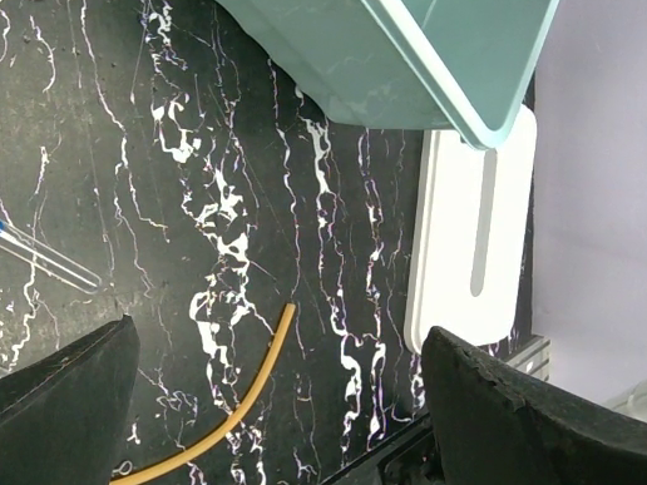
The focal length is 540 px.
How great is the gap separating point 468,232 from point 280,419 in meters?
0.297

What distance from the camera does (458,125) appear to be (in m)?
0.345

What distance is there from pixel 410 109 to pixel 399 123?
28 mm

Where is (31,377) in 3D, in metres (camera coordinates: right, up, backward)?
(-0.053, -0.025, -0.094)

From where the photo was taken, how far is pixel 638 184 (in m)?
0.688

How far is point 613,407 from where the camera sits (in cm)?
44.2

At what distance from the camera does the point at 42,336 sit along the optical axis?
30.6 centimetres

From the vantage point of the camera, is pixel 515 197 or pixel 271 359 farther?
pixel 515 197

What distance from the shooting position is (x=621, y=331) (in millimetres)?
736

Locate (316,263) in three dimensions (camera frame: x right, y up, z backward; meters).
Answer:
(-0.007, -0.019, -0.466)

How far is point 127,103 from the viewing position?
33.2cm

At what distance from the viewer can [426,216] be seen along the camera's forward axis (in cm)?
55.9

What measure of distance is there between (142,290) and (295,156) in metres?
0.164

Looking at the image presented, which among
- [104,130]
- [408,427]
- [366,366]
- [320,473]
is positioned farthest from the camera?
[408,427]

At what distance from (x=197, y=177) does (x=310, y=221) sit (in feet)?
0.379

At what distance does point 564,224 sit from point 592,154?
9.8cm

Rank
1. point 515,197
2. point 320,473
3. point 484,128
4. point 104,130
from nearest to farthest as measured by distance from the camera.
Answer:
point 104,130 → point 484,128 → point 320,473 → point 515,197

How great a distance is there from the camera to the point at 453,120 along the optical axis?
343 mm

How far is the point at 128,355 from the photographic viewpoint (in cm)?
13.7

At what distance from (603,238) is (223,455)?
56.7 cm

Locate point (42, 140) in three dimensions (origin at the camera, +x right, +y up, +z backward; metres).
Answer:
(-0.160, 0.058, -0.298)

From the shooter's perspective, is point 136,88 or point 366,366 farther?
point 366,366

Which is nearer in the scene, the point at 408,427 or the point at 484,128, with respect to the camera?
the point at 484,128
